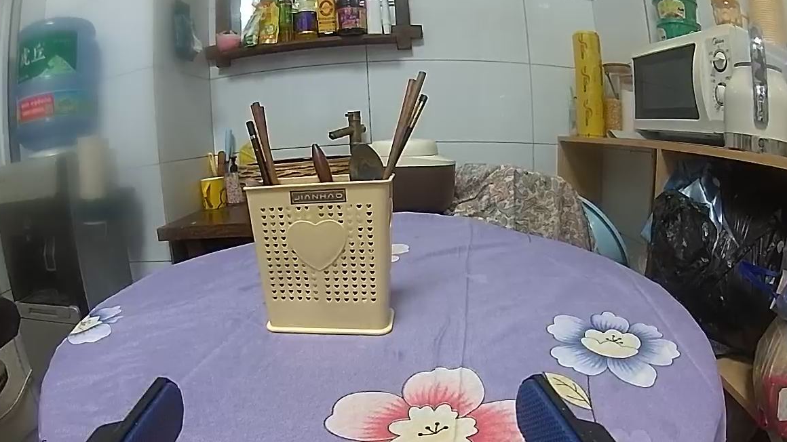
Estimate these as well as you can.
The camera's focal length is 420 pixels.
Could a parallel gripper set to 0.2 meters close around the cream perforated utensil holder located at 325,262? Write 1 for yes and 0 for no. 1
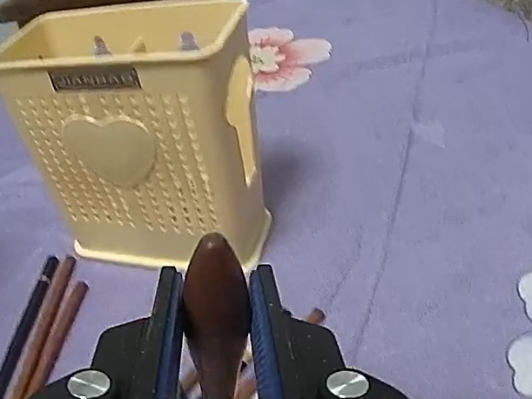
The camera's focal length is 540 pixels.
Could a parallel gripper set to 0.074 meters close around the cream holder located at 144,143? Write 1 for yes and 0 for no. 0
